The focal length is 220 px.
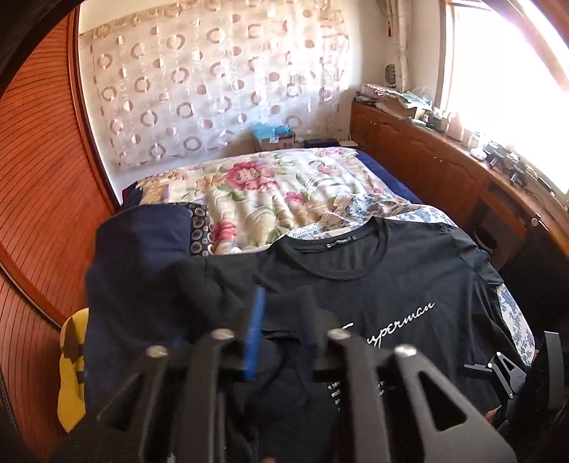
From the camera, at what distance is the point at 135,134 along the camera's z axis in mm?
1440

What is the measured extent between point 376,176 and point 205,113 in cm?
145.7

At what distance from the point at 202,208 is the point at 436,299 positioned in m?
0.403

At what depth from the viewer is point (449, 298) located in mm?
280

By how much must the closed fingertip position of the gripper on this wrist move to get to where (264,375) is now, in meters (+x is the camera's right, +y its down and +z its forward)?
(-0.021, 0.122, 0.082)

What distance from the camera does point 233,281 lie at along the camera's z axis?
26.0 cm

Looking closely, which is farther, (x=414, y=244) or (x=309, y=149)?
(x=309, y=149)

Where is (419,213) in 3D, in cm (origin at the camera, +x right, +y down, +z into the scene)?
(32.6, -5.6, 44.8)

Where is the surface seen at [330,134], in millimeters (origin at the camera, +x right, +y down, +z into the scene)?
(487, -1053, 2033)

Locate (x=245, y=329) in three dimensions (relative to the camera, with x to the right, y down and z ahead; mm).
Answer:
(-15, 36, 81)

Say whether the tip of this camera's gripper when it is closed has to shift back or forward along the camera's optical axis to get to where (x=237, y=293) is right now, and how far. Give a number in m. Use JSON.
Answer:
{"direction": "forward", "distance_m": 0.125}

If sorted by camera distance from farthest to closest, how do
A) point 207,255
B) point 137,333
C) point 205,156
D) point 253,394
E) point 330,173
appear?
point 205,156, point 330,173, point 207,255, point 253,394, point 137,333

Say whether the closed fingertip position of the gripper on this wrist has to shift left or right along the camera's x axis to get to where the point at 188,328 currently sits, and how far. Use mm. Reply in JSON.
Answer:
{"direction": "left", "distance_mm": 93}

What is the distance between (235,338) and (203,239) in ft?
0.731

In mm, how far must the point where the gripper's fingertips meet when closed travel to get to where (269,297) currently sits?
163

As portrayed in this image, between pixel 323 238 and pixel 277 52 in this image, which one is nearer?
pixel 323 238

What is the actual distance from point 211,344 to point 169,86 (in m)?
1.968

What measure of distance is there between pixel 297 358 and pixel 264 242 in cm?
53.7

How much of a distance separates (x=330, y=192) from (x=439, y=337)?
83.6 centimetres

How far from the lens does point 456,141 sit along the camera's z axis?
1.112m

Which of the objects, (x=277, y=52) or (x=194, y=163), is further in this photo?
(x=194, y=163)

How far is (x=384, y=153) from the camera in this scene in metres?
1.699

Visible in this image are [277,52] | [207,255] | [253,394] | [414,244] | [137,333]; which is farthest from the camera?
[277,52]

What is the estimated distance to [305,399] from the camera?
7.77 inches

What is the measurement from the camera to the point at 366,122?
1.800 metres

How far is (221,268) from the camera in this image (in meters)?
0.258

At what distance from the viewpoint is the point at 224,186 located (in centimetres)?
103.2
